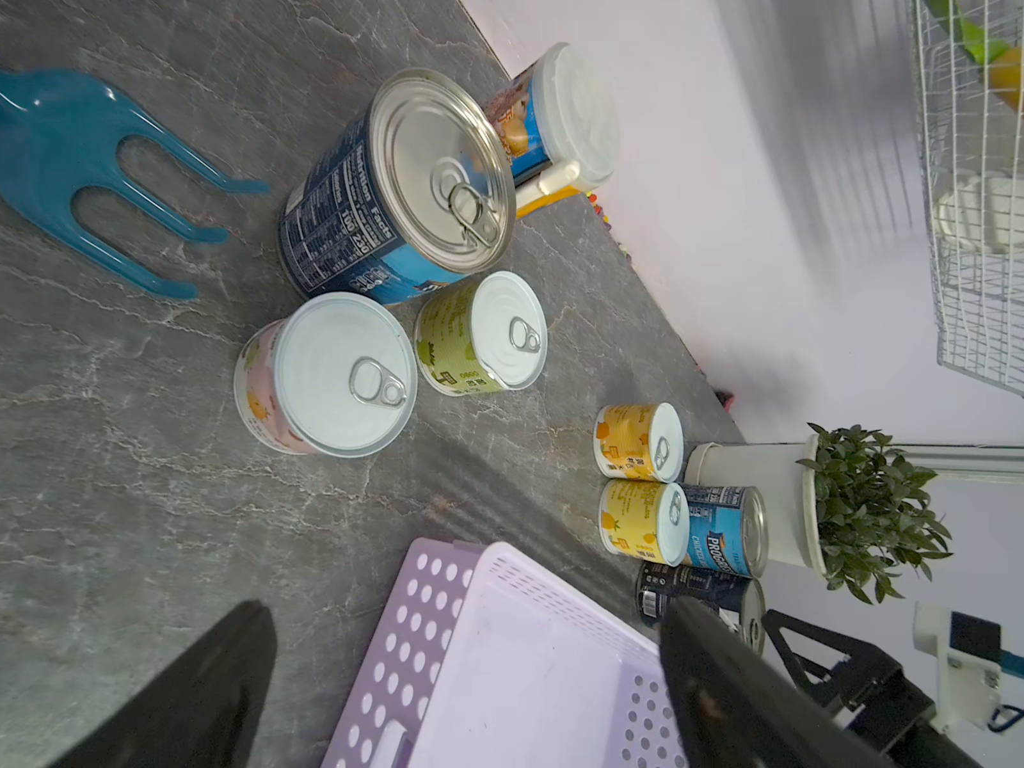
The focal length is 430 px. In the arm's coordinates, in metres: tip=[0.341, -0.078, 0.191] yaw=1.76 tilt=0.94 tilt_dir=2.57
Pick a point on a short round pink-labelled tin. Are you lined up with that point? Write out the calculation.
Short round pink-labelled tin: at (347, 372)
Where the gripper would land, going straight down: (223, 525)
Offset right in the picture ~ 0.032 m
Offset up in the picture ~ 0.070 m
Picture right, in the arm's axes = (cos(yaw), sin(yaw)) = (cos(1.76), sin(1.76)) = (-0.188, 0.982)
Picture up, in the arm's axes = (-sin(yaw), cos(yaw)) = (-0.982, -0.188)
Move = offset right * picture right + offset up * picture up = 0.032 * (-0.188, 0.982) + 0.070 * (-0.982, -0.188) = (-0.075, 0.018) m
New position = tip + move = (0.341, -0.078) + (-0.075, 0.018) = (0.266, -0.060) m
Length of the move = sqrt((-0.075)**2 + 0.018**2) = 0.077 m
Lined up (within 0.02 m)? 0.077 >= 0.02, so no
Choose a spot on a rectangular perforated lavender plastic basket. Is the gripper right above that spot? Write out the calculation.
Rectangular perforated lavender plastic basket: at (505, 665)
Where the gripper would land, going straight down: (223, 525)
Offset right in the picture ~ 0.212 m
Offset up in the picture ~ -0.122 m
Picture right, in the arm's axes = (cos(yaw), sin(yaw)) = (cos(1.76), sin(1.76)) = (-0.188, 0.982)
Picture up, in the arm's axes = (-sin(yaw), cos(yaw)) = (-0.982, -0.188)
Move = offset right * picture right + offset up * picture up = 0.212 * (-0.188, 0.982) + (-0.122) * (-0.982, -0.188) = (0.080, 0.231) m
New position = tip + move = (0.341, -0.078) + (0.080, 0.231) = (0.421, 0.153) m
Length of the move = sqrt(0.080**2 + 0.231**2) = 0.244 m
Lined up (within 0.02 m)? 0.244 >= 0.02, so no
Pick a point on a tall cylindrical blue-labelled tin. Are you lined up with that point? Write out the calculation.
Tall cylindrical blue-labelled tin: at (438, 178)
Where the gripper would land, going straight down: (223, 525)
Offset right in the picture ~ 0.047 m
Offset up in the picture ~ 0.150 m
Picture right, in the arm's axes = (cos(yaw), sin(yaw)) = (cos(1.76), sin(1.76)) = (-0.188, 0.982)
Picture up, in the arm's axes = (-sin(yaw), cos(yaw)) = (-0.982, -0.188)
Move = offset right * picture right + offset up * picture up = 0.047 * (-0.188, 0.982) + 0.150 * (-0.982, -0.188) = (-0.156, 0.018) m
New position = tip + move = (0.341, -0.078) + (-0.156, 0.018) = (0.185, -0.060) m
Length of the move = sqrt((-0.156)**2 + 0.018**2) = 0.157 m
Lined up (within 0.02 m)? 0.157 >= 0.02, so no
